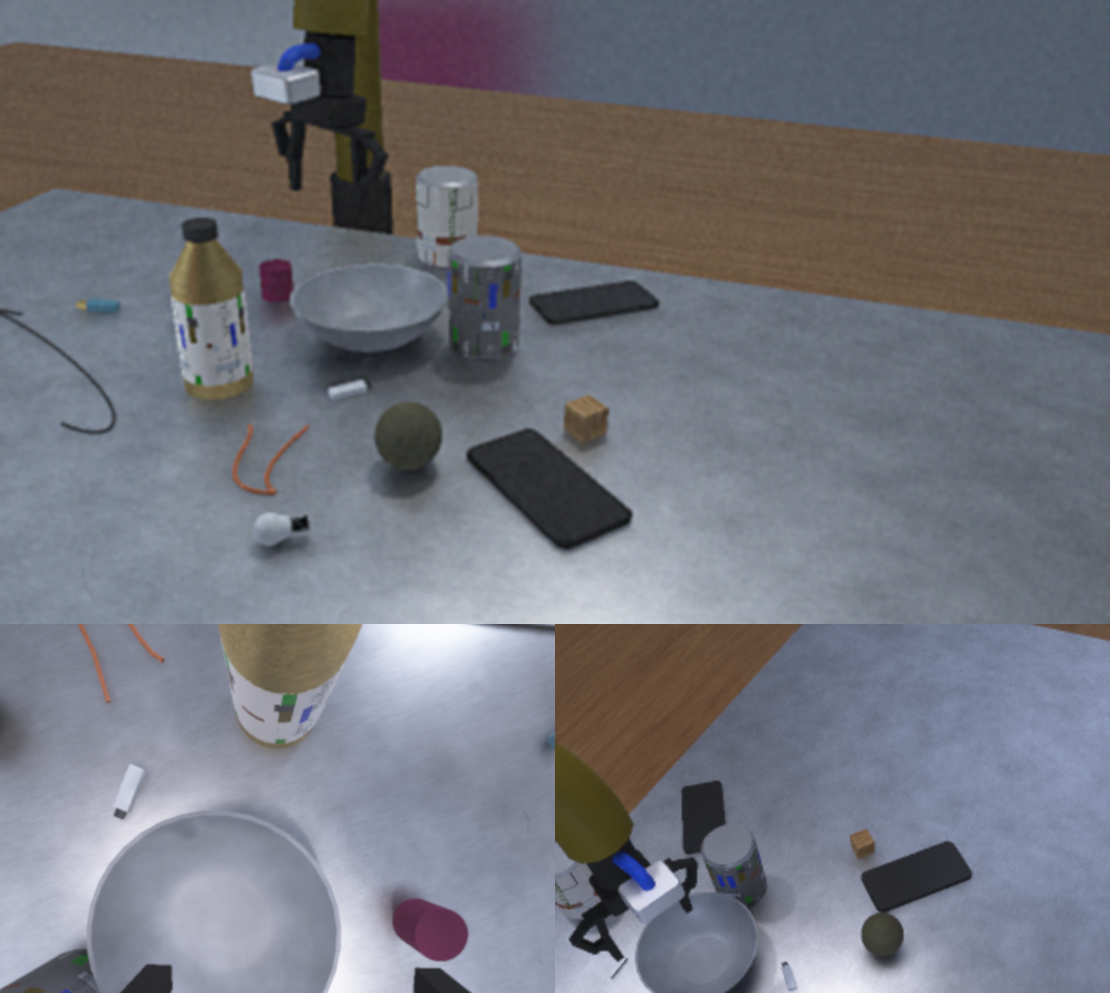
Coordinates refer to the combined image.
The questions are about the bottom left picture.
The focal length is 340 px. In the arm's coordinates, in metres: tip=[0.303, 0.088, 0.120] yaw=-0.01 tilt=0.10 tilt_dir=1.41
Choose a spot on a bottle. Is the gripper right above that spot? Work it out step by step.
Bottle: at (284, 668)
Going straight down, the gripper lands at: (274, 902)
Offset right in the image ≈ -0.002 m
Offset up in the image ≈ 0.118 m
Image right, in the arm's axes = (cos(yaw), sin(yaw)) = (cos(-0.01), sin(-0.01)) = (1.000, -0.010)
Image up, in the arm's axes = (-sin(yaw), cos(yaw)) = (0.010, 1.000)
Move = offset right × image right + offset up × image up = -0.002 × (1.000, -0.010) + 0.118 × (0.010, 1.000) = (-0.001, 0.118) m
New position = tip + move = (0.303, 0.088) + (-0.001, 0.118) = (0.302, 0.206) m
Length of the move = √((-0.001)² + 0.118²) = 0.118 m
Lined up (within 0.02 m)? 0.118 ≥ 0.02, so no
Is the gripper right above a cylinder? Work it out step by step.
Cylinder: at (430, 929)
Going straight down, the gripper lands at: (274, 902)
Offset right in the image ≈ 0.102 m
Offset up in the image ≈ -0.011 m
Image right, in the arm's axes = (cos(yaw), sin(yaw)) = (cos(-0.01), sin(-0.01)) = (1.000, -0.010)
Image up, in the arm's axes = (-sin(yaw), cos(yaw)) = (0.010, 1.000)
Move = offset right × image right + offset up × image up = 0.102 × (1.000, -0.010) + (-0.011) × (0.010, 1.000) = (0.102, -0.012) m
New position = tip + move = (0.303, 0.088) + (0.102, -0.012) = (0.405, 0.076) m
Length of the move = √(0.102² + (-0.012)²) = 0.103 m
Lined up (within 0.02 m)? 0.103 ≥ 0.02, so no
